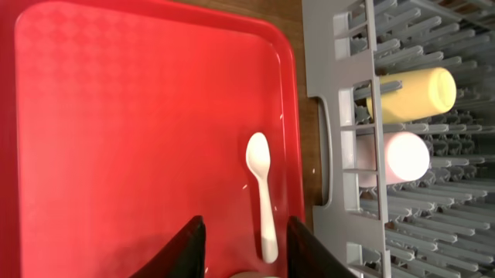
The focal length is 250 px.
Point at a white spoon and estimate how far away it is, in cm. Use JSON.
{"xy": [257, 151], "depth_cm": 29.7}
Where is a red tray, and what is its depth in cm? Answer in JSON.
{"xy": [147, 82], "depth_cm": 25.6}
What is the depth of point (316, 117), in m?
0.36
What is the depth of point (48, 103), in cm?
21.8
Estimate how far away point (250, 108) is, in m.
0.31
